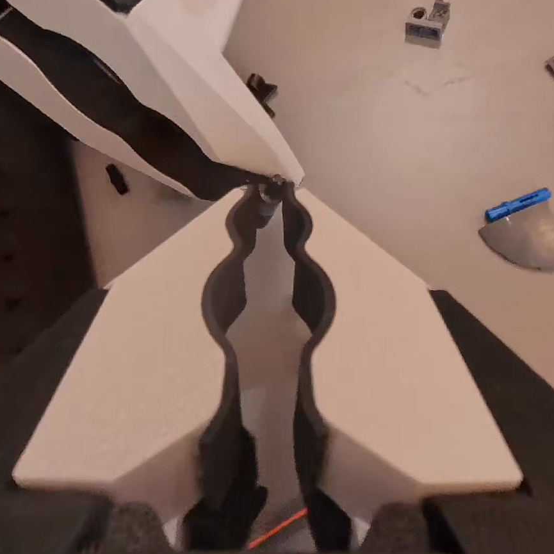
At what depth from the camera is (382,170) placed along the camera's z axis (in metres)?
0.22

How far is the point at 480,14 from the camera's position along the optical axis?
8.83 inches

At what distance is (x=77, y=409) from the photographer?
0.07m

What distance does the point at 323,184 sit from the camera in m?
0.22

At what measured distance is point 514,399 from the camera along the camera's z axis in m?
0.08

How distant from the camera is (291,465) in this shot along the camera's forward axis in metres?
0.19

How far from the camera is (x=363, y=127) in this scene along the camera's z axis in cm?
22.2

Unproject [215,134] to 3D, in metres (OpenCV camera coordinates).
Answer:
(-0.017, -0.039, 0.135)

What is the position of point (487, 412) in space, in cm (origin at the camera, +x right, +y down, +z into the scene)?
(2.9, 1.8, 7.4)

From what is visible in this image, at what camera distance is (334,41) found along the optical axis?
0.24 m

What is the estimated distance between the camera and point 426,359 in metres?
0.08
